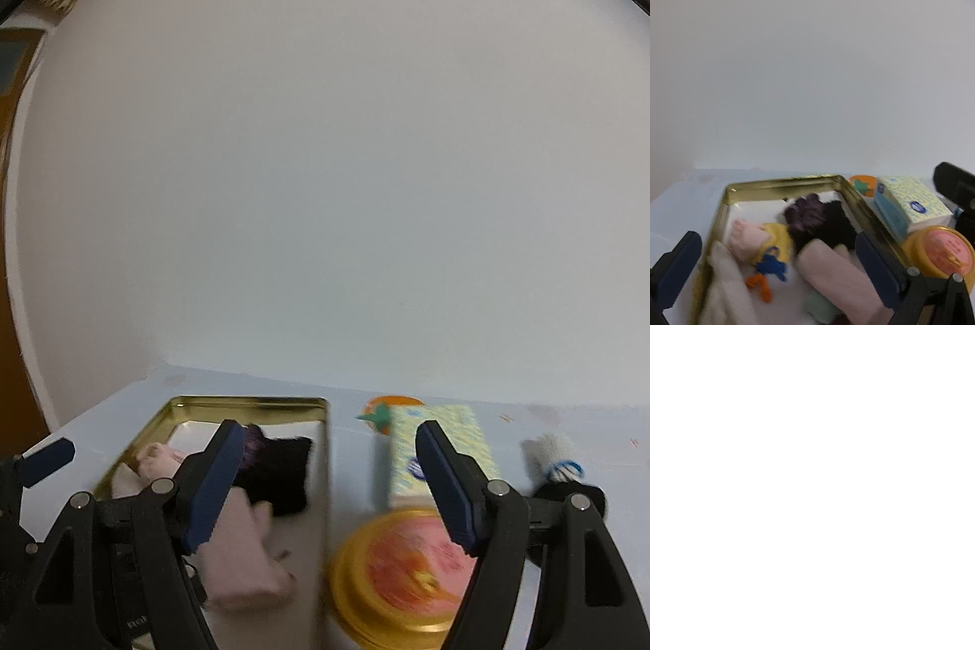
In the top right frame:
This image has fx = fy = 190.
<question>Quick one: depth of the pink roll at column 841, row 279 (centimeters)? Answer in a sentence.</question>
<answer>In this image, the depth of the pink roll at column 841, row 279 is roughly 13.8 cm.</answer>
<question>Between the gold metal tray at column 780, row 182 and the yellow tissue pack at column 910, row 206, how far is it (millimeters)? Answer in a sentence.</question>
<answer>The segment joining the yellow tissue pack at column 910, row 206 and the gold metal tray at column 780, row 182 has a length of 197 mm.</answer>
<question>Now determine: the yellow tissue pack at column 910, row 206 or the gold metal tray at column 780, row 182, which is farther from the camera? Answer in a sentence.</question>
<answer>Between the gold metal tray at column 780, row 182 and the yellow tissue pack at column 910, row 206, the one that lies farther from the camera is the gold metal tray.</answer>
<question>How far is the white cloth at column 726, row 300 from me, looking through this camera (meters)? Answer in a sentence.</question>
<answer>The estimated depth of the white cloth at column 726, row 300 from the camera is 0.104 m.</answer>
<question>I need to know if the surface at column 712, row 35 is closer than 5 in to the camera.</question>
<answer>nope</answer>
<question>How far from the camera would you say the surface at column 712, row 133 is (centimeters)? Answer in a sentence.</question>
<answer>Along the camera's viewing axis, the surface at column 712, row 133 is 38.2 cm out.</answer>
